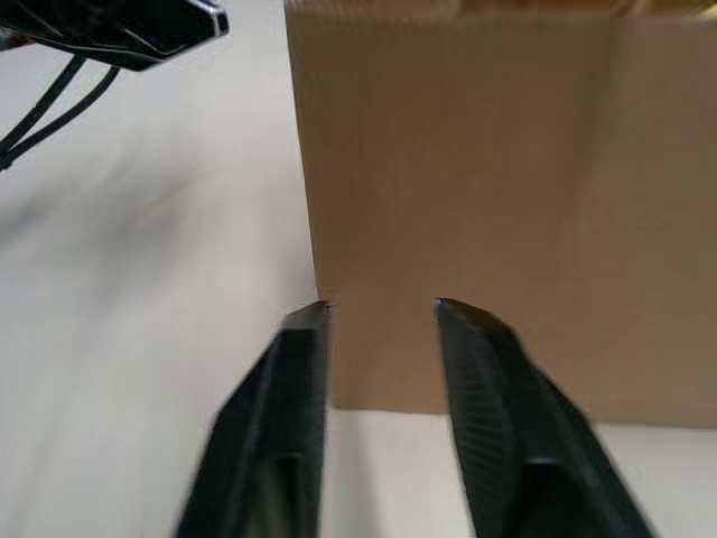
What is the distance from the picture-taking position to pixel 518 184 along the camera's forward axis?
100mm

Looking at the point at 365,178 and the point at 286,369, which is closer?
the point at 286,369

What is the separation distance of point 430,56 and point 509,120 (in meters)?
0.021

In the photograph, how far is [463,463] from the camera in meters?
0.080

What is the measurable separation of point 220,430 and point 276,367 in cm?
1.2

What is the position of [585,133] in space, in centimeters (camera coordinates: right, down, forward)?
(4.8, -2.8, 9.1)

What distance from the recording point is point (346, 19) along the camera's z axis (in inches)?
3.25

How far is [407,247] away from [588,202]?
43 mm

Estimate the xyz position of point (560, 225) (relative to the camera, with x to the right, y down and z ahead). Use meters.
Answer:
(0.049, -0.010, 0.105)

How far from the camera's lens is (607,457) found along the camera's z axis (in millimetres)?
63

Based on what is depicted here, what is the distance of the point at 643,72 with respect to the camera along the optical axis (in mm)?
83

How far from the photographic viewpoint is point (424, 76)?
8.7 cm

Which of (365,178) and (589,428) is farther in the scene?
(365,178)

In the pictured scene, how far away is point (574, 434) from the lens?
2.48 inches

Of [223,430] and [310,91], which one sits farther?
[310,91]

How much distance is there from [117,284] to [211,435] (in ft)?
0.687

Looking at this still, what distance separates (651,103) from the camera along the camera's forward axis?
86mm

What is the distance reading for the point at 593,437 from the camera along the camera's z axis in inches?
2.51

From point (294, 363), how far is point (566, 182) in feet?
0.235

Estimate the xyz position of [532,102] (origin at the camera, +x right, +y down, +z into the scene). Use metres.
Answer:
(0.036, -0.033, 0.088)
